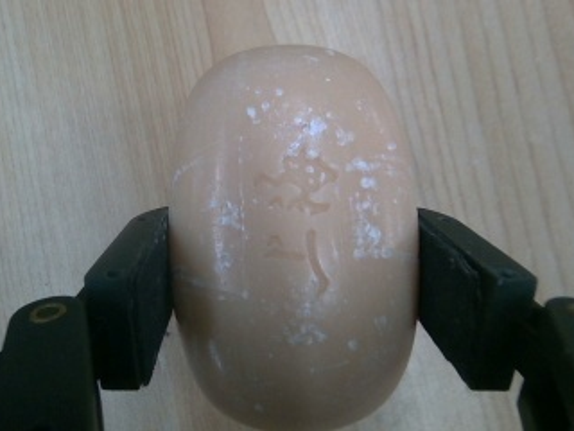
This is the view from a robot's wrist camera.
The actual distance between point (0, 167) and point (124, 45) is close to 5.8 centimetres.
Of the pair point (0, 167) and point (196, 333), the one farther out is point (0, 167).
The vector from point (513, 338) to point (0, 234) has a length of 14.3 centimetres.
